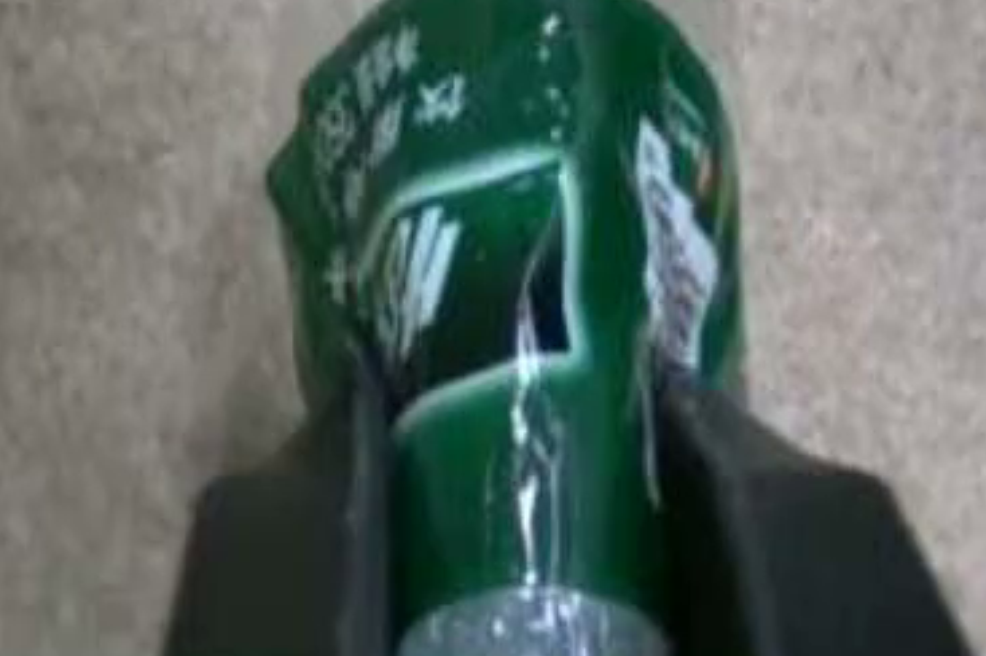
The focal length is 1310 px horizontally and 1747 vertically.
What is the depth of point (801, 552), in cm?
10.3
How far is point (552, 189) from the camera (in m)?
0.124
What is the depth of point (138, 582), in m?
0.180
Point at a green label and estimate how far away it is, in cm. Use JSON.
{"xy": [506, 165], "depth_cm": 12.5}
